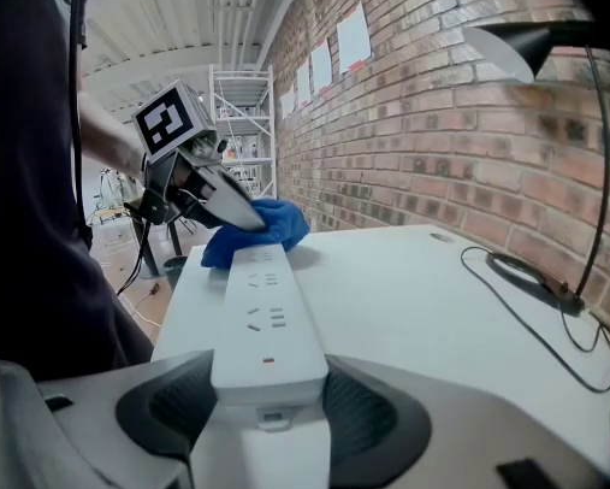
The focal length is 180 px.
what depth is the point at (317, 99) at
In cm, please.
90.8 cm, roughly.

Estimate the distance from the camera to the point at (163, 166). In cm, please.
13.7 cm.

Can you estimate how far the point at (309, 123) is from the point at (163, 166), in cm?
Close to 113.6 cm.

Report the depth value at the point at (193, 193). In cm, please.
About 17.1 cm from the camera.

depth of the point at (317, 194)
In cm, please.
It's roughly 112.2 cm from the lens.

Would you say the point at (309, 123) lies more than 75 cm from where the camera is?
Yes.

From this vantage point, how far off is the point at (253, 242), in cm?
20.6 cm, roughly.

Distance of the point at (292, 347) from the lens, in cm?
The depth is 9.4 cm.

